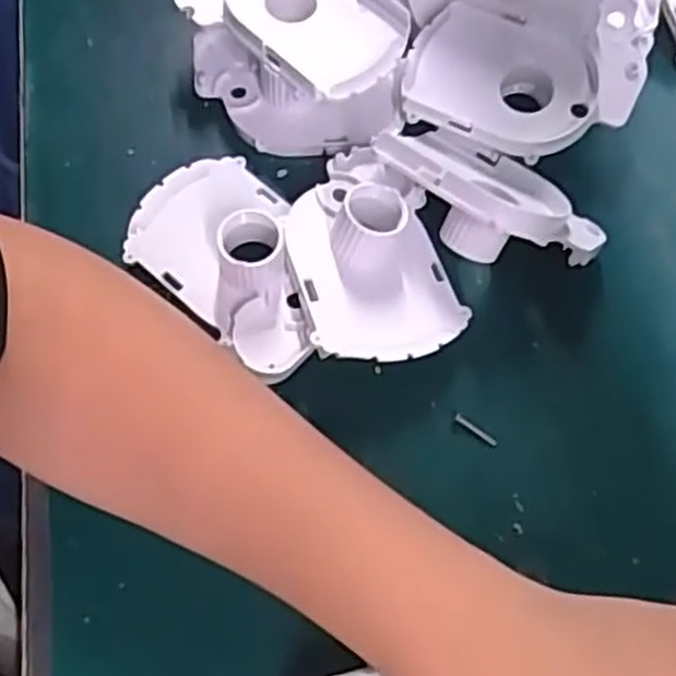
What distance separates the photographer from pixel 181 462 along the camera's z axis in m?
0.279

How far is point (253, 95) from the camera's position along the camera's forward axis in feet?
1.276

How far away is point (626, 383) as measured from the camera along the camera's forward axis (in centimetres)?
36.1

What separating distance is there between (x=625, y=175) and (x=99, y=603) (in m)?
0.292

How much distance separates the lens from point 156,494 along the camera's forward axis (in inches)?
11.29

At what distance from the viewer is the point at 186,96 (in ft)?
1.309

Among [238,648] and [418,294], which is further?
[418,294]

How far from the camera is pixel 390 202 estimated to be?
343 millimetres

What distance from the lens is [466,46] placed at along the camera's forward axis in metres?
0.383

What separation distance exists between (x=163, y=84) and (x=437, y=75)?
5.18 inches

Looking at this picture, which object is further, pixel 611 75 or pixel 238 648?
pixel 611 75

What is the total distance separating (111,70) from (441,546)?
0.917ft

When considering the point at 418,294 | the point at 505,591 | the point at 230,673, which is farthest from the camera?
the point at 418,294

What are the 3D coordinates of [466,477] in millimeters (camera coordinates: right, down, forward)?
(51, 55, 338)

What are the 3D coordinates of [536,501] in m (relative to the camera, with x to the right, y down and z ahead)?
(0.078, 0.064, 0.336)

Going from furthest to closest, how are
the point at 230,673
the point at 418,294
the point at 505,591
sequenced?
the point at 418,294 → the point at 230,673 → the point at 505,591

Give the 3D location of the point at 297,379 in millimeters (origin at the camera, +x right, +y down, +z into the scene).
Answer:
(-16, 16, 337)

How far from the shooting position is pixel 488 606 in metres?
0.246

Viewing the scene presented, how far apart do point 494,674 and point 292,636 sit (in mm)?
94

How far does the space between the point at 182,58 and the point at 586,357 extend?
0.769 ft

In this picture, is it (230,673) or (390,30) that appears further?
(390,30)

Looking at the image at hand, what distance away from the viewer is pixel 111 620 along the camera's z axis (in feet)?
1.021

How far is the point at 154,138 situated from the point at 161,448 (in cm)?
17.8
